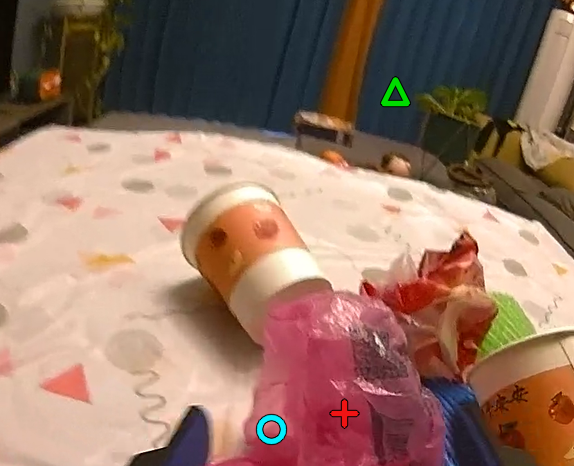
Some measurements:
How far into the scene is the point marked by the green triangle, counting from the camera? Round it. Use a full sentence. The point marked by the green triangle appears at a camera distance of 3.0 m.
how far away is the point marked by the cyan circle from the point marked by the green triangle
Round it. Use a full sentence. The 3D distance between the point marked by the green triangle and the point marked by the cyan circle comes to 3.2 m.
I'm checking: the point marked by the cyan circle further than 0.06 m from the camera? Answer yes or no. Yes
